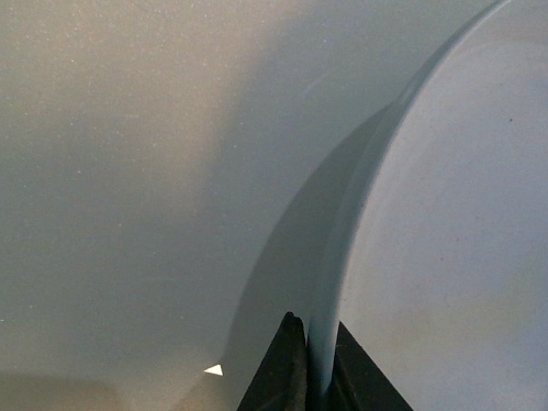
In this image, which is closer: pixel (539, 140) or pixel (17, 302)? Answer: pixel (17, 302)
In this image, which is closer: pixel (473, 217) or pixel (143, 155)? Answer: pixel (143, 155)
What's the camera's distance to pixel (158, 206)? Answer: ~10.8 cm
